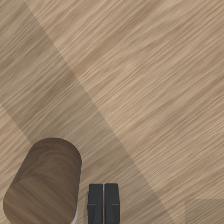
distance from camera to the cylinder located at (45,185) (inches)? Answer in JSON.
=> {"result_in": 5.2}
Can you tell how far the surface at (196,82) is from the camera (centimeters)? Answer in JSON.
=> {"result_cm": 16.8}
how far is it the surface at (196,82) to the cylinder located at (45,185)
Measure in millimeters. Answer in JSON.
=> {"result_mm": 122}
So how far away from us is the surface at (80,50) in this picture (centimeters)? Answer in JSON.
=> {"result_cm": 15.5}
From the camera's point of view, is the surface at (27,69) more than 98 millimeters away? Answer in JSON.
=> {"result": true}
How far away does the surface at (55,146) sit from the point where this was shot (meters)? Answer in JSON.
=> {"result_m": 0.163}
